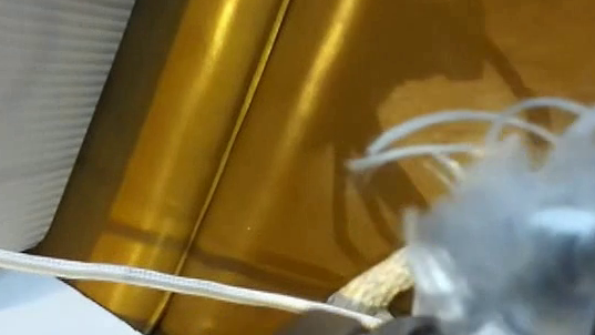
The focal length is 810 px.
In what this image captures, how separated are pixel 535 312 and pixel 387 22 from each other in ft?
0.953

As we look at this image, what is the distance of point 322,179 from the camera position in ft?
1.380

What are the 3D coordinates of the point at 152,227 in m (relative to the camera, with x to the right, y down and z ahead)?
(-0.078, 0.033, 0.445)

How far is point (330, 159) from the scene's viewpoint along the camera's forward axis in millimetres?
419

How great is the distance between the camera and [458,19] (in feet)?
1.307

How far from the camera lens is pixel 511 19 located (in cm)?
39.2

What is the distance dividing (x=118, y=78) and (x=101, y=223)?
0.080m

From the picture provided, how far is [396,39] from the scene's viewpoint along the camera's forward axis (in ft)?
1.334

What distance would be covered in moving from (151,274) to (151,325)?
28mm

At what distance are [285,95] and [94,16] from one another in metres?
0.101

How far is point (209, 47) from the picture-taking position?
16.87 inches

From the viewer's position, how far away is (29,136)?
0.406 metres

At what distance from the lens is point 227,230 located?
43.7 cm

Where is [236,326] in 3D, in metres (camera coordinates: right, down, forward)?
(-0.033, 0.086, 0.438)

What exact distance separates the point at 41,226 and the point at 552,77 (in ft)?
0.928

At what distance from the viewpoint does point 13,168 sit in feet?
1.330

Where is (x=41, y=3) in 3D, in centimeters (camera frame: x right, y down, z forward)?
(-11.2, -7.1, 36.9)

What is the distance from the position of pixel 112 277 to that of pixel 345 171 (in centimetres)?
14.1
